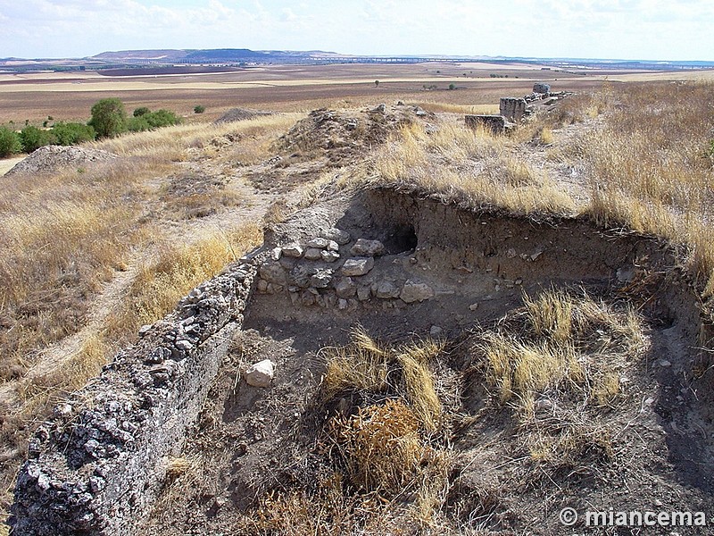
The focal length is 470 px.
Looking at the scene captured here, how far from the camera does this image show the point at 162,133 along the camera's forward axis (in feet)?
89.1

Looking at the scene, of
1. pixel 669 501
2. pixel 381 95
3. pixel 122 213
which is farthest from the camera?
pixel 381 95

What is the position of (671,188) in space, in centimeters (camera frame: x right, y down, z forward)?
(393, -100, 592)

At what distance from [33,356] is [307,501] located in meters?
5.31

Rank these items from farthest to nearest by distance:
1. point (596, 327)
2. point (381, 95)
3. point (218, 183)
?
point (381, 95)
point (218, 183)
point (596, 327)

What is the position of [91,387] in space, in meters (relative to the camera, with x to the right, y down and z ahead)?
(-2.56, 1.15, 4.57)

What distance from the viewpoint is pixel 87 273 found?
8.91 m

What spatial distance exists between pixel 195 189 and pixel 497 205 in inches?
441

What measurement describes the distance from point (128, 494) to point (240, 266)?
3.00m

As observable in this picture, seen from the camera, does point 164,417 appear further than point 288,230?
No

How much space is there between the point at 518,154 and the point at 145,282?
701 cm

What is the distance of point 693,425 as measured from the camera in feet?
11.5

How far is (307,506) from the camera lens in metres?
4.00

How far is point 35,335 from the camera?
7.39 m

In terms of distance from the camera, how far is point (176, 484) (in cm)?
454

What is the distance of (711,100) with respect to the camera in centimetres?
1528

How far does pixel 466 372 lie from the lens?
479 centimetres

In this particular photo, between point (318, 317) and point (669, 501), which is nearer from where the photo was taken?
point (669, 501)

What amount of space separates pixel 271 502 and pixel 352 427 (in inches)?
36.7

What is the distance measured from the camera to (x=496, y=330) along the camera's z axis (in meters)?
4.98

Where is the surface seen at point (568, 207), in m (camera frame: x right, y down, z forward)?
(2.42, -0.69, 5.42)

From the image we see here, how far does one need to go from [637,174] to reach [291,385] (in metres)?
5.25

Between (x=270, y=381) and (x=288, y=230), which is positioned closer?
(x=270, y=381)
